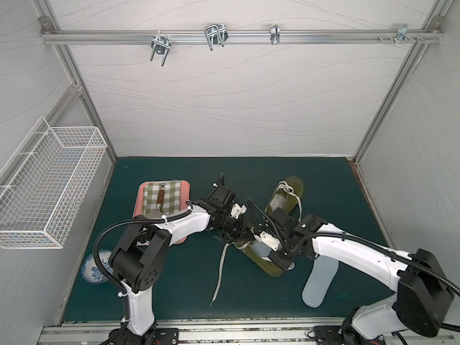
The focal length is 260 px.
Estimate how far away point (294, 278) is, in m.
0.872
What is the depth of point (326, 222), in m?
0.596
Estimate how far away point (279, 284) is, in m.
0.862
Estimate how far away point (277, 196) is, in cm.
106.3
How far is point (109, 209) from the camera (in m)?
1.048
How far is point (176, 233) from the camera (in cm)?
55.6
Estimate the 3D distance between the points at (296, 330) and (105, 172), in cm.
102.5
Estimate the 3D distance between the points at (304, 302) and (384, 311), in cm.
31.6
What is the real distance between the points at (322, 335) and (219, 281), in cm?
34.8
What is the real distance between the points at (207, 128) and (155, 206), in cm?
41.0
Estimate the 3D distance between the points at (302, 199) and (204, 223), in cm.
55.1
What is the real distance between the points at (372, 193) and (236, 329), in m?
0.850
